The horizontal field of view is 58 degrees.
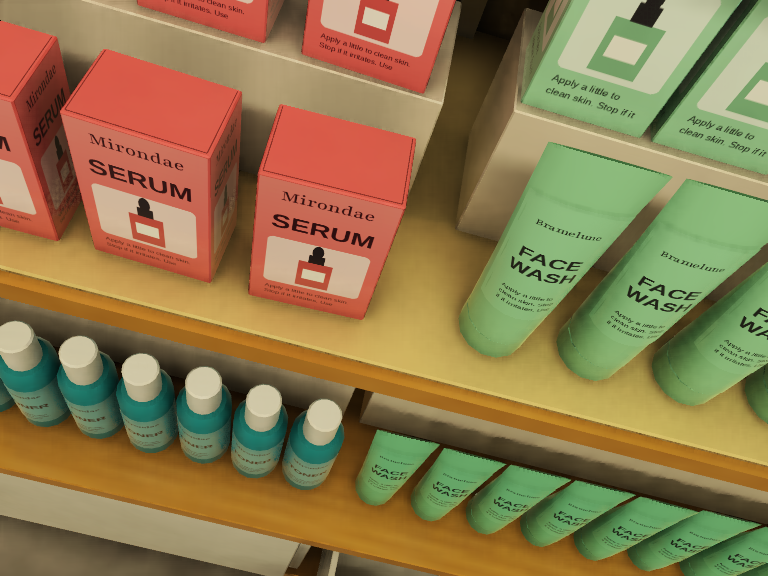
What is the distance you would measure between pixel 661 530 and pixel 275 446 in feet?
1.34

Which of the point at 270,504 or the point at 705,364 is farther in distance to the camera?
the point at 270,504

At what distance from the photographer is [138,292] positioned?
42.8 centimetres

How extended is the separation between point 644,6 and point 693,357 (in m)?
0.21

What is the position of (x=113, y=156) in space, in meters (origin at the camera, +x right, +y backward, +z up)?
(-0.138, -0.356, 0.067)

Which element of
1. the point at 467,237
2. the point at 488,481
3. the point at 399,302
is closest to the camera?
the point at 399,302

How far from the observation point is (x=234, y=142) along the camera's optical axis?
386 mm

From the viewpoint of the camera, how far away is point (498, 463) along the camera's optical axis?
0.67 m

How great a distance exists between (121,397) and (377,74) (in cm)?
43.1

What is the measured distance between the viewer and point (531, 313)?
0.41 m

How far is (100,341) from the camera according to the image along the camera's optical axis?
30.53 inches

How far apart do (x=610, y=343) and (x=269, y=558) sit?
0.64 meters

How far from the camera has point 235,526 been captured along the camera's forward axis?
0.77m

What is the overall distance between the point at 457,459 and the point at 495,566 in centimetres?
19.3

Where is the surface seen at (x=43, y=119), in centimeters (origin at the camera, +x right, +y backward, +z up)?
(-18.1, -37.0, 8.9)

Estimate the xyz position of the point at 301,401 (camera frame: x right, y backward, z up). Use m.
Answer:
(-0.097, -0.816, -0.133)

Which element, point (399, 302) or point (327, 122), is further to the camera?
point (399, 302)

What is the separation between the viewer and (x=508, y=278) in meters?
0.39

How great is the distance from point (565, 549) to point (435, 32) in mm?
648

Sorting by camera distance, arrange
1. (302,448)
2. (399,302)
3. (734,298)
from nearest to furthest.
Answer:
1. (734,298)
2. (399,302)
3. (302,448)

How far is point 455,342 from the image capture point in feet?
1.50

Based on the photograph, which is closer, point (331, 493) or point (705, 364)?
point (705, 364)

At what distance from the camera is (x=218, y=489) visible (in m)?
0.77
